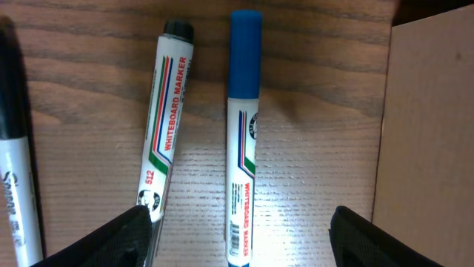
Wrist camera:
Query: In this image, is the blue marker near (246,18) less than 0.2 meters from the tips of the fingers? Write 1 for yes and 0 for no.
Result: 1
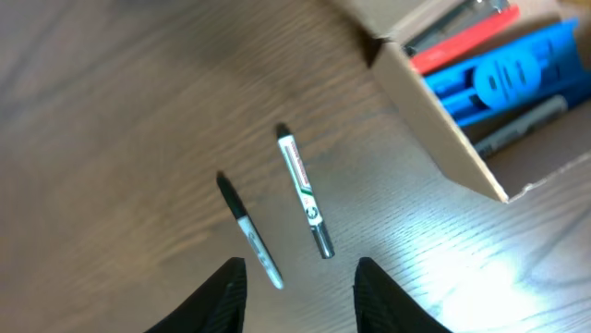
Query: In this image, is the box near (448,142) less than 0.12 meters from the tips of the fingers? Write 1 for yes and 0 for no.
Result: 0
